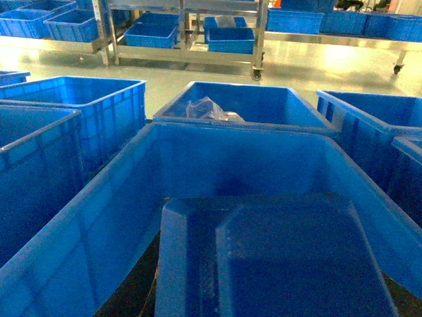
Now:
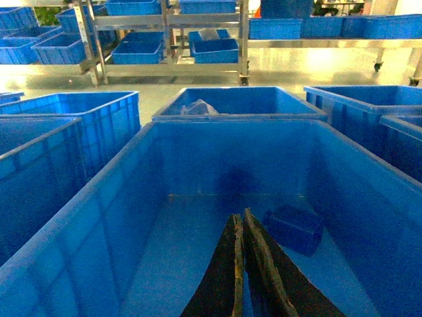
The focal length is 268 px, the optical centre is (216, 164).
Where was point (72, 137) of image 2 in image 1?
[69, 132]
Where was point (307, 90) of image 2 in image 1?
[320, 95]
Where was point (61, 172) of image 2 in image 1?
[56, 167]
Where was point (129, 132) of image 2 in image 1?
[132, 122]
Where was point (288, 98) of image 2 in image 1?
[298, 103]
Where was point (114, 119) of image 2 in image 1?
[117, 110]
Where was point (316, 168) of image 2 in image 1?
[318, 187]
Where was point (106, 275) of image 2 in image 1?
[84, 296]
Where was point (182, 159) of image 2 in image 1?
[181, 163]
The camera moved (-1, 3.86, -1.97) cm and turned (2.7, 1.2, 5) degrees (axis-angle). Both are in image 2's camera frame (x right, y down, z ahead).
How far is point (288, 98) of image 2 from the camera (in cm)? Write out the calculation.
In image 1: (298, 103)
Lens distortion: small
Without the rotation = (298, 103) rotated by (-2.7, -1.2, -5) degrees = (286, 110)
Shift in y = 110 - 98 = 12 px
Pixels from centre = 110 - 164 = -54 px
Depth = (focal length × move down - pixels from centre × move ahead) / shift = (268 × 3.86 - (-54) × (-1.97)) / 12 = (1034.48 - 106.38) / 12 = 928.1 / 12 = 77.3 cm
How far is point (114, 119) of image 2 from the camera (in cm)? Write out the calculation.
In image 1: (117, 110)
Lens distortion: small
Without the rotation = (117, 110) rotated by (-2.7, -1.2, -5) degrees = (108, 132)
Shift in y = 132 - 119 = 13 px
Pixels from centre = 132 - 164 = -32 px
Depth = (focal length × move down - pixels from centre × move ahead) / shift = (268 × 3.86 - (-32) × (-1.97)) / 13 = (1034.48 - 63.04) / 13 = 971.44 / 13 = 74.7 cm
